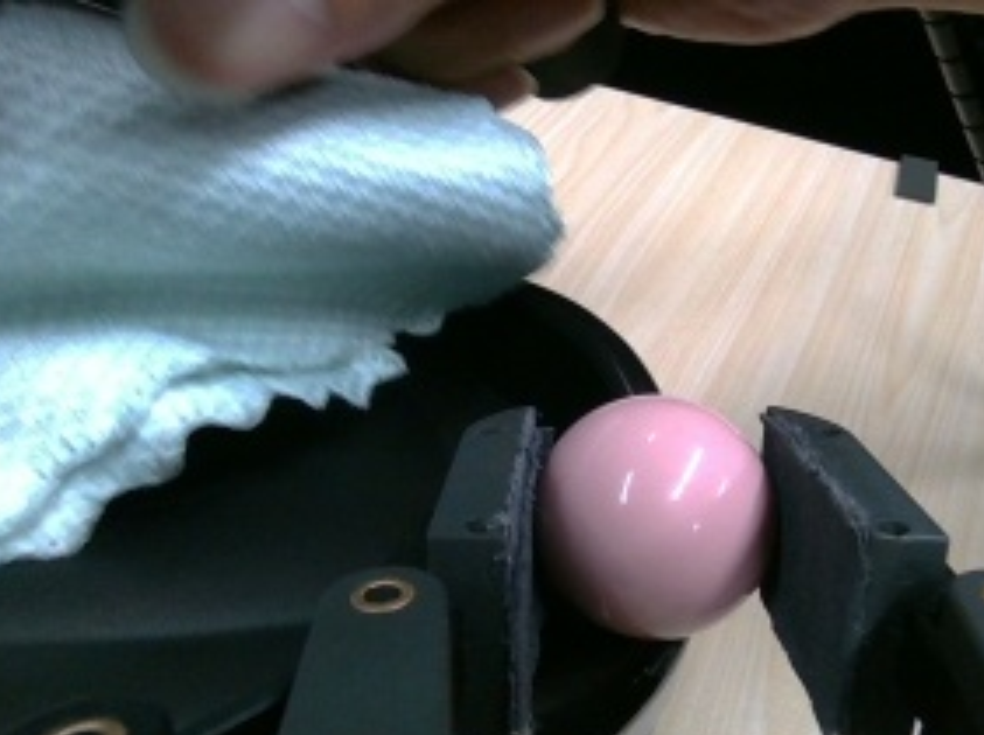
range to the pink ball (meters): 0.089
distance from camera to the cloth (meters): 0.090
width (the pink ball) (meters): 0.028
